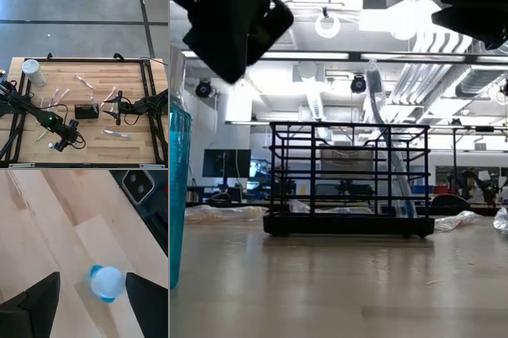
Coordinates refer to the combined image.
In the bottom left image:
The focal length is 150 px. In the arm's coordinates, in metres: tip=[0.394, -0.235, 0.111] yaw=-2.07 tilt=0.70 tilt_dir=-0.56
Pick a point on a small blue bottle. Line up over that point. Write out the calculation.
Small blue bottle: at (107, 283)
Where the gripper would land: (83, 294)
Error right in the image ≈ 0.013 m
Error up in the image ≈ 0.000 m
Image right, in the arm's axes = (cos(yaw), sin(yaw)) = (cos(-2.07), sin(-2.07)) = (-0.479, -0.878)
Image up, in the arm's axes = (-sin(yaw), cos(yaw)) = (0.878, -0.479)
Move = error right × image right + error up × image up = 0.013 × (-0.479, -0.878) + 0.000 × (0.878, -0.479) = (-0.006, -0.011) m
New position = tip + move = (0.394, -0.235) + (-0.006, -0.011) = (0.388, -0.246) m
Length of the move = √((-0.006)² + (-0.011)²) = 0.013 m
Already lined up (within 0.02 m)? 0.013 < 0.02, so yes
